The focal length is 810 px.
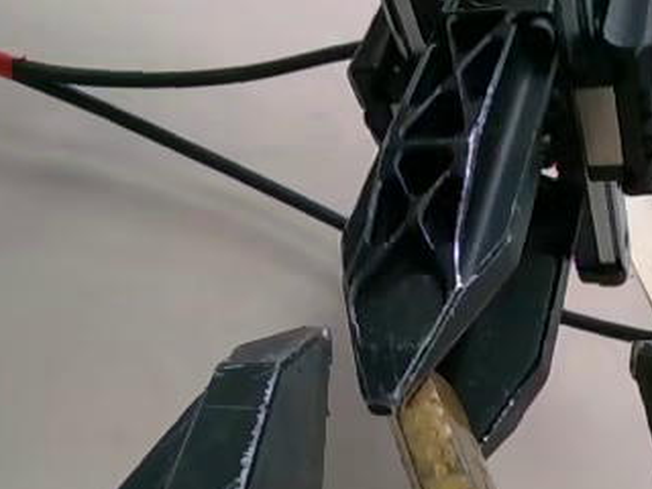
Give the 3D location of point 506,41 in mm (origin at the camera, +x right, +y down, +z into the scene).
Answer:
(29, -32, 128)

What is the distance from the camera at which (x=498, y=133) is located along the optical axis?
122 millimetres

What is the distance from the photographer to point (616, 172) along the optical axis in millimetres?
147

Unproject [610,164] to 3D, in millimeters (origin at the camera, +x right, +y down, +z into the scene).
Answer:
(53, -15, 146)

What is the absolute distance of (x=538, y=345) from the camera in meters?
0.151

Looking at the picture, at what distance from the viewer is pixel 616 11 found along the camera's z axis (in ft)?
0.432

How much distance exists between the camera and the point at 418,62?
14.5 centimetres

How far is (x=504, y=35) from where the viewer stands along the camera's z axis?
0.422ft

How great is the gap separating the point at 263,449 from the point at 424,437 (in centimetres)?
3.8

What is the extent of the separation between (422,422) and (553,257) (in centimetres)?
6.9

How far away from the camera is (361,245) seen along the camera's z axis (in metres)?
0.119

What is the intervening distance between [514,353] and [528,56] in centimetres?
5.3

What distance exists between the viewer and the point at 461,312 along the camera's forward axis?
10.9 cm

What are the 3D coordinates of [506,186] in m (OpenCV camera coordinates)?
(0.027, -0.009, 0.118)

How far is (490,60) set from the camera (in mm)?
131
